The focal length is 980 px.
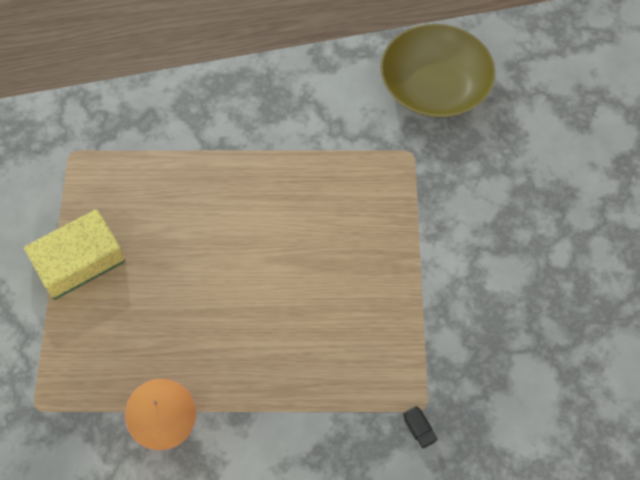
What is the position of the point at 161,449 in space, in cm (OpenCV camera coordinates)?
(-16.4, 21.7, 101.6)

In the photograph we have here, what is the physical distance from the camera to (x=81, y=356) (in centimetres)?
109.6

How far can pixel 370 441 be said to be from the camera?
1.052 meters

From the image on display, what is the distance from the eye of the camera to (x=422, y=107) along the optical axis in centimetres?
124.5

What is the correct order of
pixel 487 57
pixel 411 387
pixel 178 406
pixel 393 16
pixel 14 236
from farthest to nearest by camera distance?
pixel 393 16 > pixel 487 57 > pixel 14 236 > pixel 411 387 > pixel 178 406

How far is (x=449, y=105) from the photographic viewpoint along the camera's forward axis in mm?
1249

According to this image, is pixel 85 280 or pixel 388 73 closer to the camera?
pixel 85 280

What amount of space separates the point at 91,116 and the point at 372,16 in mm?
1201

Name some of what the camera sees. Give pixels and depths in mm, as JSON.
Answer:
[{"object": "bowl", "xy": [437, 70], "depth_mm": 1275}, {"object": "sponge", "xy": [75, 254], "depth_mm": 1111}]

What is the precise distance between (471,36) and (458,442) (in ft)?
1.724

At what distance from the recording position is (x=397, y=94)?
4.076 ft

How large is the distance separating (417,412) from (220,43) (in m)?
1.421

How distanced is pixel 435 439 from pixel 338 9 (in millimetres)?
1491

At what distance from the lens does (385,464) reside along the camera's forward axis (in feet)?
3.414

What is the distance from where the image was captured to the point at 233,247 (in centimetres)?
115.9

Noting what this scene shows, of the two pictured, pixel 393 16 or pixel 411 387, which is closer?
pixel 411 387

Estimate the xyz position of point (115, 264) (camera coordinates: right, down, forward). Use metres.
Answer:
(-0.238, 0.029, 1.142)

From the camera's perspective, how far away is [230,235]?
116.6cm
